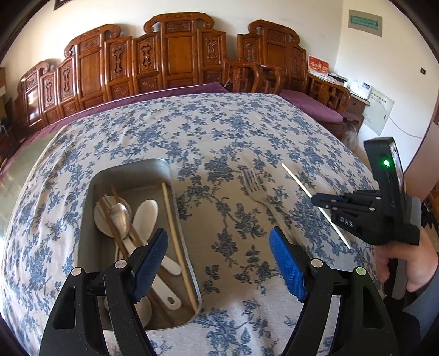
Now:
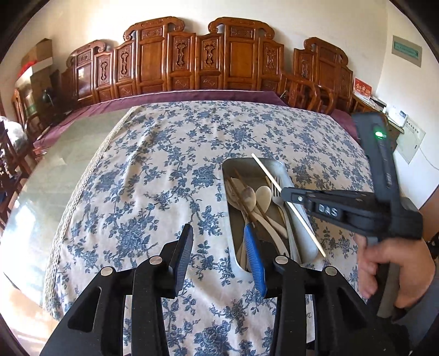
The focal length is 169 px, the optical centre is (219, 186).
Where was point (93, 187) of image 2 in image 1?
[18, 221]
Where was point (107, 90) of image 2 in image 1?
[53, 111]
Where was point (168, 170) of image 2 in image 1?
[66, 194]
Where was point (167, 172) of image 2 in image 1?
[65, 196]
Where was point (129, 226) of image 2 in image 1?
[35, 259]
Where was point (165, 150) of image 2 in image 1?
[69, 170]
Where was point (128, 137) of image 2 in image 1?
[49, 161]
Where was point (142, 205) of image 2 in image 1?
[42, 236]
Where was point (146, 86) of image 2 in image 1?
[88, 100]
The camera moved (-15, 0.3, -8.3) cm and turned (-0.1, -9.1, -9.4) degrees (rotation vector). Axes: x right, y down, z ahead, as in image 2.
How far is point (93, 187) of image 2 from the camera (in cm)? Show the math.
Match in image 1: (18, 221)
Lens distortion: too large to triangulate
Depth by eye ≈ 31.4 cm
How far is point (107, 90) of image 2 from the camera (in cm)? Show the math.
Match in image 1: (53, 111)
Lens distortion: too large to triangulate
Depth by eye ≈ 105.4 cm
